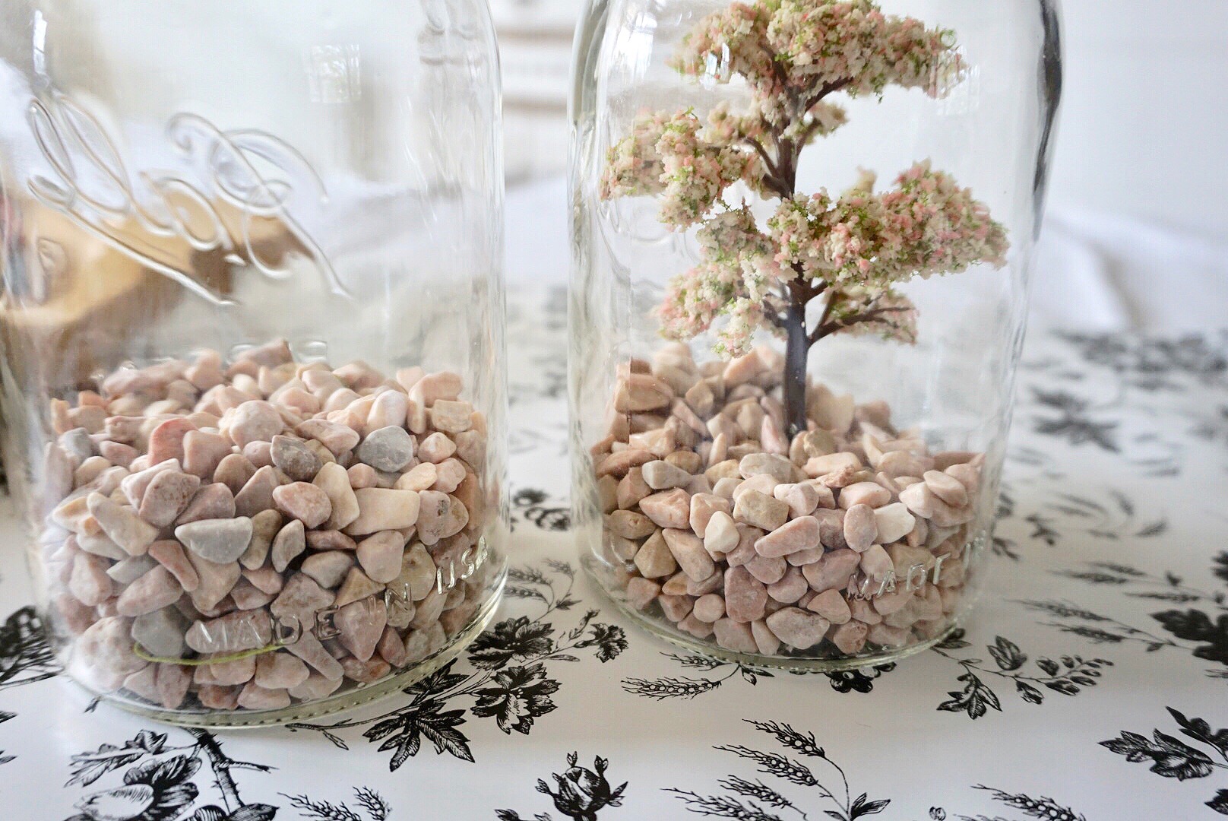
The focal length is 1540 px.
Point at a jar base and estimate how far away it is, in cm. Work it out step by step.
Location: (324, 703)
Edge pixels: (81, 689), (494, 615)
Apparent span = √((494 - 81)² + (689 - 615)²) = 420 px
True span ≈ 8.6 cm
Distance from the camera = focal length × true span / apparent span = 1540 × 8.6 / 420 = 31.5 cm
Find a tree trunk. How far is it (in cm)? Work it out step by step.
Location: (795, 368)
Edge pixels: (791, 440), (797, 300)
Apparent span = √((797 - 791)² + (440 - 300)²) = 140 px
True span ≈ 3.1 cm
Distance from the camera = focal length × true span / apparent span = 1540 × 3.1 / 140 = 34.1 cm
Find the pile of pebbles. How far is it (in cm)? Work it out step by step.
Location: (261, 529)
Edge pixels: (43, 554), (485, 503)
Apparent span = √((485 - 43)² + (554 - 503)²) = 445 px
True span ≈ 8.9 cm
Distance from the camera = focal length × true span / apparent span = 1540 × 8.9 / 445 = 30.8 cm
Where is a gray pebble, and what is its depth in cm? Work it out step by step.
Location: (216, 537)
Edge pixels: (175, 537), (251, 537)
Apparent span = 251 - 175 = 76 px
True span ≈ 1.4 cm
Distance from the camera = focal length × true span / apparent span = 1540 × 1.4 / 76 = 28.4 cm
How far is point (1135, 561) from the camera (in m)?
0.390
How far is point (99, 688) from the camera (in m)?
0.314
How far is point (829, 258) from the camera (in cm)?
31.1
